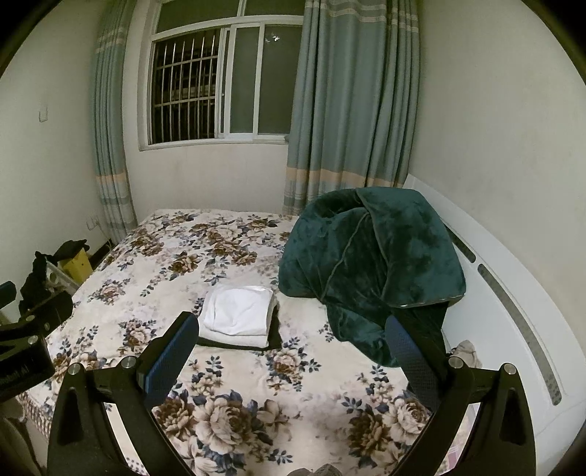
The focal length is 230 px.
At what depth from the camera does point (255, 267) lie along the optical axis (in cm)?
109.9

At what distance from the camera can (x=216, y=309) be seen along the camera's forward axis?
72.7cm

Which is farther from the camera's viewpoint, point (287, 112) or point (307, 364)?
point (287, 112)

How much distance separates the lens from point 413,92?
1.148m

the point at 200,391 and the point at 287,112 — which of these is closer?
the point at 200,391

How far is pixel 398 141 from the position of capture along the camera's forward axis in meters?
1.365

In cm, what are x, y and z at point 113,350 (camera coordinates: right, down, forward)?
(-66.7, 37.9, 57.4)

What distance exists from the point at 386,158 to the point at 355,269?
1.038m

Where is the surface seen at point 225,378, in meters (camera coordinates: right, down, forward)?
(-0.215, 0.415, 0.610)

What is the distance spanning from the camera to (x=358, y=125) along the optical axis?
4.474 feet

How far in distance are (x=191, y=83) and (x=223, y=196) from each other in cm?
112.3

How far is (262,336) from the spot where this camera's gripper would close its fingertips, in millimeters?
634

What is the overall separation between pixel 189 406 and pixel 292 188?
149.0 centimetres

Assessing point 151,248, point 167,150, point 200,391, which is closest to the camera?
point 200,391

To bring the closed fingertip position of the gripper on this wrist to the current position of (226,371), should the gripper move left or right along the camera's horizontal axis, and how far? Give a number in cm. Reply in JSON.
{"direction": "left", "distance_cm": 21.6}

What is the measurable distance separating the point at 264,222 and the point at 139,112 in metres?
1.577

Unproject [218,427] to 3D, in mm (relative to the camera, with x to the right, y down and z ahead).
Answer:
(-214, 518, 470)

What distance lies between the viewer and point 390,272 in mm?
846

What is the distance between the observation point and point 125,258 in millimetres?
1038

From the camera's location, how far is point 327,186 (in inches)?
64.89

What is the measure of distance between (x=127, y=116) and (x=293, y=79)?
149.9 cm

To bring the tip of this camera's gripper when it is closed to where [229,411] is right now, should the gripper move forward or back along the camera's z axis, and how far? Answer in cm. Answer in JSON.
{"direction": "forward", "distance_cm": 39.6}

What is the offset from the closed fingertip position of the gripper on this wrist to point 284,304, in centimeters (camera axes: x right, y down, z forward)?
(-3.4, 19.4, 79.0)

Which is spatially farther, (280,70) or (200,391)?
(280,70)

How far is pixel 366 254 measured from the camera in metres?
0.918

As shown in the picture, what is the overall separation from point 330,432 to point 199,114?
7.379 ft

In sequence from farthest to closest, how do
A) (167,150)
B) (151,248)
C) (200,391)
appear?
(167,150)
(151,248)
(200,391)
